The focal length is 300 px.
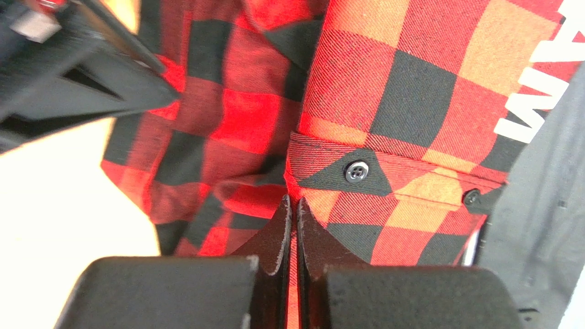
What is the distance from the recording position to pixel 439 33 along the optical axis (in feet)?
0.455

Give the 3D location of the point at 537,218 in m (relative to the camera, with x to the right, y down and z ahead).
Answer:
(0.225, 0.047, 0.274)

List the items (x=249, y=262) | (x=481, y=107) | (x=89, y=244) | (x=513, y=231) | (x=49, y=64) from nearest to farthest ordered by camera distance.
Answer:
1. (x=249, y=262)
2. (x=49, y=64)
3. (x=481, y=107)
4. (x=89, y=244)
5. (x=513, y=231)

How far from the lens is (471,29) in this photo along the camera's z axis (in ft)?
0.465

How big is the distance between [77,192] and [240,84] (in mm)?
151

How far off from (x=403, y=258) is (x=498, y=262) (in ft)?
0.592

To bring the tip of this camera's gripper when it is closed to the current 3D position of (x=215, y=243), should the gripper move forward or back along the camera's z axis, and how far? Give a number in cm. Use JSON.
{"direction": "forward", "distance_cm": 7.9}

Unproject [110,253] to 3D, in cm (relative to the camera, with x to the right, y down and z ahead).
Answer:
(-15.6, 7.2, 24.6)

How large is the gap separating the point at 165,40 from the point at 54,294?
24.0cm

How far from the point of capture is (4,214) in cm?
22.4

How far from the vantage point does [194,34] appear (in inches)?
7.38

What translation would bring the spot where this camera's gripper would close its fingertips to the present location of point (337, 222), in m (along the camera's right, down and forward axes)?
(0.022, 0.011, 0.009)

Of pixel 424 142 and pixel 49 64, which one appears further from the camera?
pixel 424 142

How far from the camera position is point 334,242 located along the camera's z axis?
0.294ft

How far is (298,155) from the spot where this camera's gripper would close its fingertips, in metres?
0.026

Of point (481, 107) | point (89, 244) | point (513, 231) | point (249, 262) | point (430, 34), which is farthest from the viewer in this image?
point (513, 231)

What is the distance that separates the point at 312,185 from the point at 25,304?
29.2 cm

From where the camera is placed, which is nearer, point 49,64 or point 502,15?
point 49,64

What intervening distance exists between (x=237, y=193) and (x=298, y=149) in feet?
0.278

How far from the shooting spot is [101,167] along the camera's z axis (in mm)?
216

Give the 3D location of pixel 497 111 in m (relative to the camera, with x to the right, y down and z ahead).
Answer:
(0.110, -0.031, 0.161)

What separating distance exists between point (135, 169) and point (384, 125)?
6.93 inches

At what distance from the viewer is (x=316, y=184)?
5.71 inches

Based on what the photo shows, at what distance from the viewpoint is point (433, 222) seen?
177 mm

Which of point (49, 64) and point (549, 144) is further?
point (549, 144)

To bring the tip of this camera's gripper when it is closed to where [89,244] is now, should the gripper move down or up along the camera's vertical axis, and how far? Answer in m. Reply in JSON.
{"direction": "down", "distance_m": 0.044}

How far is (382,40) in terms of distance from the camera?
0.435ft
